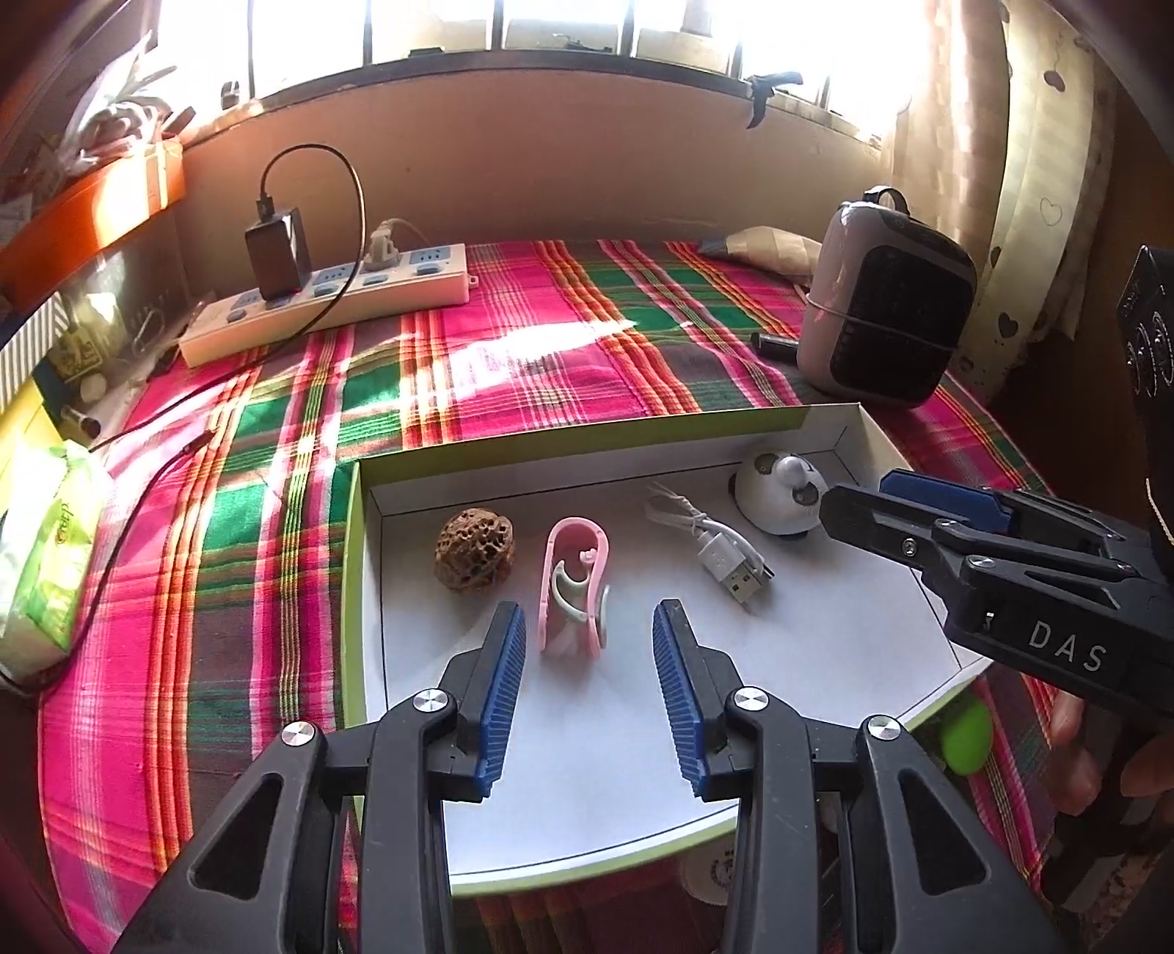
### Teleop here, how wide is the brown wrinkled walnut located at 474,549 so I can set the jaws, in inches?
1.1 in.

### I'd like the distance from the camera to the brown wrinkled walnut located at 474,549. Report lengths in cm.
14.5 cm.

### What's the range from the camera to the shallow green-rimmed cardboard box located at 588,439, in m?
0.178 m.

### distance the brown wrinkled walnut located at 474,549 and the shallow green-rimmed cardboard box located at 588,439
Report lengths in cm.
6.4 cm.

